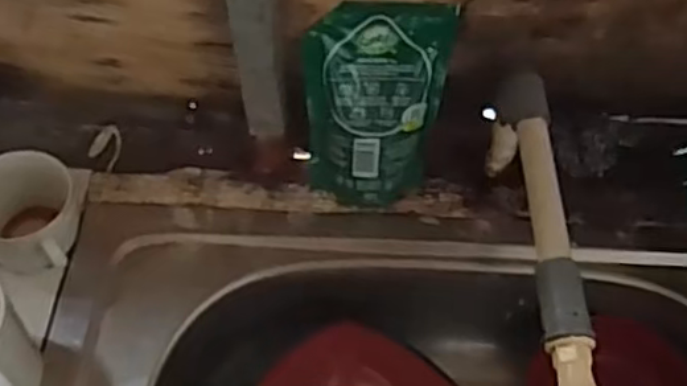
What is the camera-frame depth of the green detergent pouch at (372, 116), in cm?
65.6
